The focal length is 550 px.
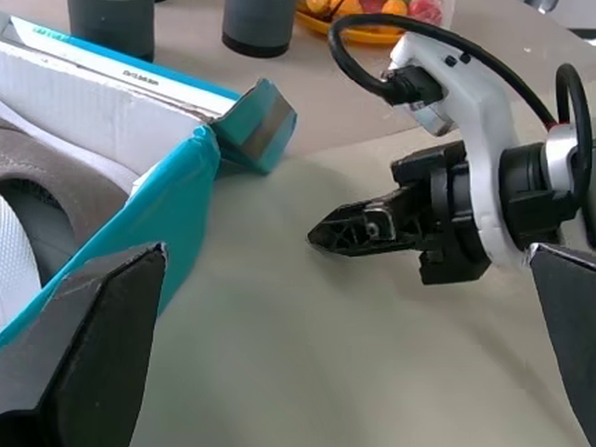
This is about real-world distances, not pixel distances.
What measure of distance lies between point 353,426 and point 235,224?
13.4cm

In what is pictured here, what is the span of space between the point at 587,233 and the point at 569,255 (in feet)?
0.519

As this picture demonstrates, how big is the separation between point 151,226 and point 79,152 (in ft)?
0.376

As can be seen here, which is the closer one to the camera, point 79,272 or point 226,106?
point 79,272

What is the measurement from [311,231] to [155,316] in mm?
213

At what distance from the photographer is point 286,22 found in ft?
1.537

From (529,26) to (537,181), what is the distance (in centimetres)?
51.2

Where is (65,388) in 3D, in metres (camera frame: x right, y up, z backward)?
(-0.027, -0.019, -0.062)

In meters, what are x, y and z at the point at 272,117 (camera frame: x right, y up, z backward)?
(-0.015, 0.063, -0.329)

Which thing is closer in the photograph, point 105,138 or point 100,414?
point 100,414

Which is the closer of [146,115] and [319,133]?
[146,115]

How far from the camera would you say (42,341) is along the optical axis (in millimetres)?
66

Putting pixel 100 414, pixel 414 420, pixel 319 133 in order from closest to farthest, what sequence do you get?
1. pixel 100 414
2. pixel 414 420
3. pixel 319 133

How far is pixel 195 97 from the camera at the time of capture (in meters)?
0.305

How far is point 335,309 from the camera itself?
0.893 feet

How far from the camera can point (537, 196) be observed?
8.79 inches

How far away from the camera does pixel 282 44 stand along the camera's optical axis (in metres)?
0.484

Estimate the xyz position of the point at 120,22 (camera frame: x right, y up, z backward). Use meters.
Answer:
(-0.135, 0.153, -0.416)

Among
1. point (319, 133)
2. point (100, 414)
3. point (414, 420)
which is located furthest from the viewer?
point (319, 133)

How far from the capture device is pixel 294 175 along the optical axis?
35.9cm

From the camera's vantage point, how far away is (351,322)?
267 millimetres

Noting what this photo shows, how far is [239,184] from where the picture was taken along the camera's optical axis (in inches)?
13.47

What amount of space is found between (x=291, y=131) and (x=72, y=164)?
0.520 ft
